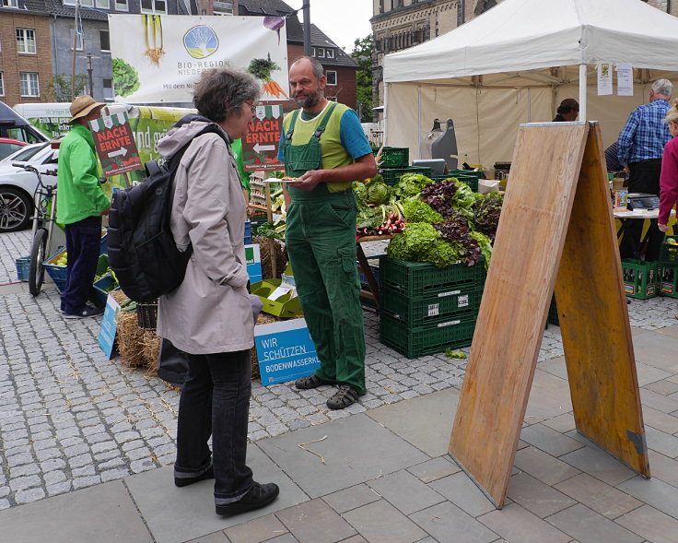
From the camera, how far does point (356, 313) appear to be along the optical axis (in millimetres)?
4383

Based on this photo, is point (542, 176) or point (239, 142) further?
point (239, 142)

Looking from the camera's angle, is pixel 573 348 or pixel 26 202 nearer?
pixel 573 348

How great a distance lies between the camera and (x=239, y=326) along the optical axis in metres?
2.85

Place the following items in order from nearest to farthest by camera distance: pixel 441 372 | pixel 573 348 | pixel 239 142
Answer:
1. pixel 573 348
2. pixel 441 372
3. pixel 239 142

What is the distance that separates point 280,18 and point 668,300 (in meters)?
5.51

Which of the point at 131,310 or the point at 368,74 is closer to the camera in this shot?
the point at 131,310

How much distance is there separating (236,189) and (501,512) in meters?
1.90

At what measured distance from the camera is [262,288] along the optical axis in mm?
5641

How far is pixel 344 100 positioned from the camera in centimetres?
6912

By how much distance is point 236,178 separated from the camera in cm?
288

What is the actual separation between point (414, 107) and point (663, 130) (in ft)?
15.5

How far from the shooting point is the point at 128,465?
3605 millimetres

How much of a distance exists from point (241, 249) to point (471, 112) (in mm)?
10715

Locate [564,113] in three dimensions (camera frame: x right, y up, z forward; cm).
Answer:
(306, 214, 896)

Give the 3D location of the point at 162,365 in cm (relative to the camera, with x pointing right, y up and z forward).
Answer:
(-116, -62, 435)

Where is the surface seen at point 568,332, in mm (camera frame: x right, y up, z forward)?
(1247, -330, 3580)

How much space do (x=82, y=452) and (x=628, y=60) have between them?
720 centimetres

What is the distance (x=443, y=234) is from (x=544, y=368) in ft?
4.27

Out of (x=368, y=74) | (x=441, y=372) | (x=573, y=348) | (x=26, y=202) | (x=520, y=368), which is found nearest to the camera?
(x=520, y=368)

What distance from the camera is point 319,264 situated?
169 inches

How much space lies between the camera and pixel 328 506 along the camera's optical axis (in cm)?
313

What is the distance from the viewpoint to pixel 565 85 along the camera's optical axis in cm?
1269
